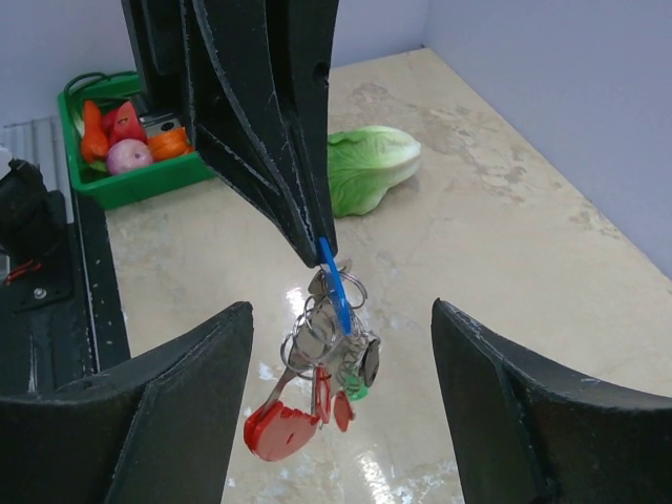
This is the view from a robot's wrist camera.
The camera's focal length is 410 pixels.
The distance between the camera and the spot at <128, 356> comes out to 49.1cm.
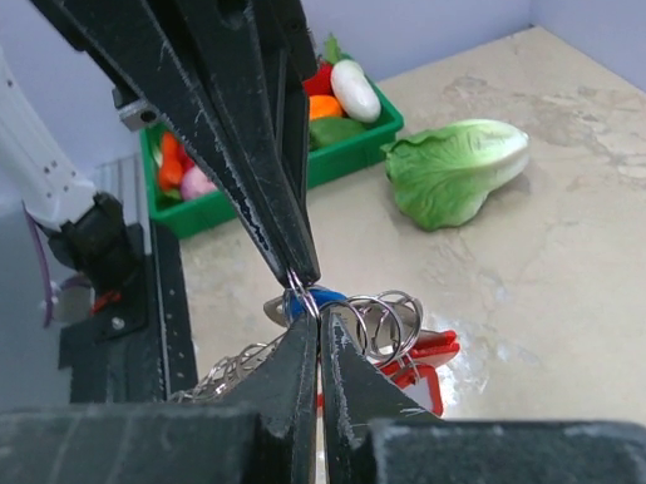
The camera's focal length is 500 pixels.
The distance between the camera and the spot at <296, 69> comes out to 18.7cm.
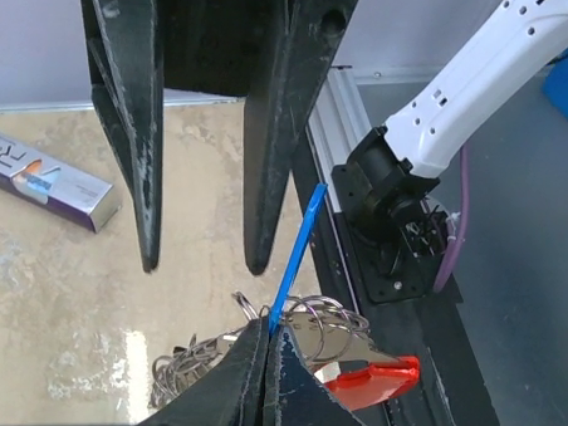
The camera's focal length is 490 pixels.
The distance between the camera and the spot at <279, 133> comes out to 14.8cm.
